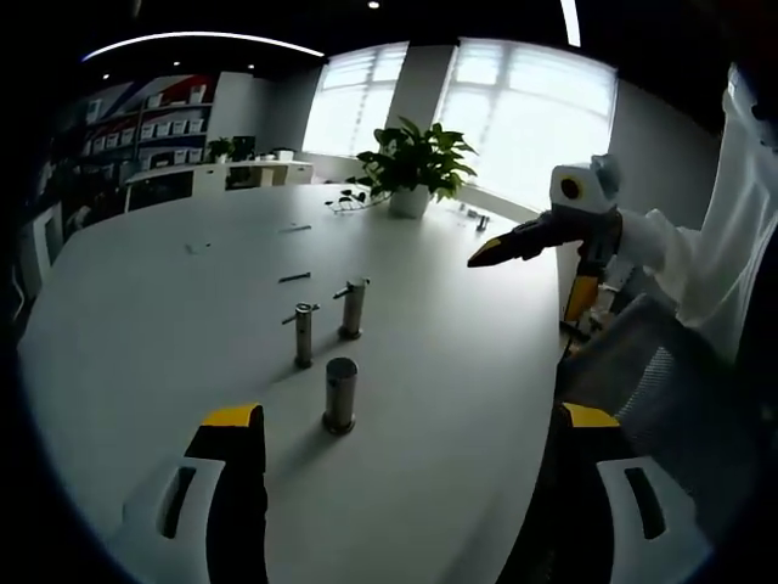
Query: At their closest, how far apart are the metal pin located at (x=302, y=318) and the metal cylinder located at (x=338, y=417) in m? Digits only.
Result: 0.06
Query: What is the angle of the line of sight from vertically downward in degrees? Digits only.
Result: 61
